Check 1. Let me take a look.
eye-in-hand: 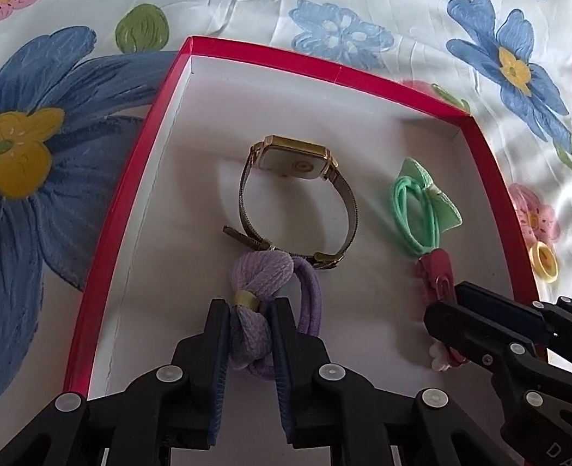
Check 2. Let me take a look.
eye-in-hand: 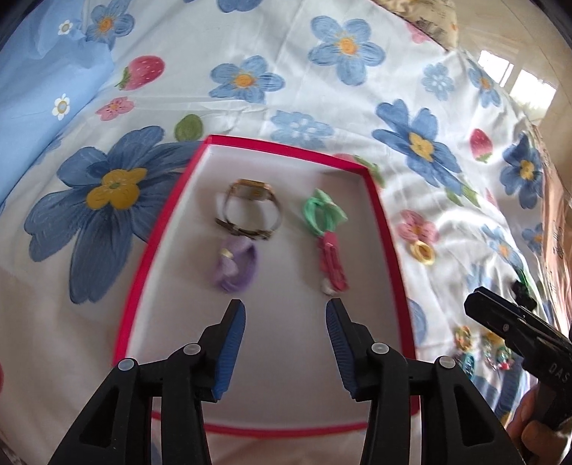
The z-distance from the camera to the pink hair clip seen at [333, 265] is 0.20 metres.
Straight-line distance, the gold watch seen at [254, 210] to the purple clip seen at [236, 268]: 0.07 metres.
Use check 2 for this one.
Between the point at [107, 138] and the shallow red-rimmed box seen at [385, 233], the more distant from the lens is the point at [107, 138].
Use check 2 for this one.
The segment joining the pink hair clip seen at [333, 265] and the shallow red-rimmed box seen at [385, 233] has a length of 0.07 metres.
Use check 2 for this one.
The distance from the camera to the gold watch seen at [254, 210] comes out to 0.23 metres.
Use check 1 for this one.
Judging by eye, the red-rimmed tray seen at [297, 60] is 0.19 metres from the camera.
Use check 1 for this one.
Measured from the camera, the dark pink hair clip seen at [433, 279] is 0.15 metres away.
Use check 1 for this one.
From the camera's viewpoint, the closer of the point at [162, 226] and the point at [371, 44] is the point at [162, 226].
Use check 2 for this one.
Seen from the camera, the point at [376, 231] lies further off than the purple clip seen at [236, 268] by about 0.06 metres.
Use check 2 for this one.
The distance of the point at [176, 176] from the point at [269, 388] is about 0.23 metres.
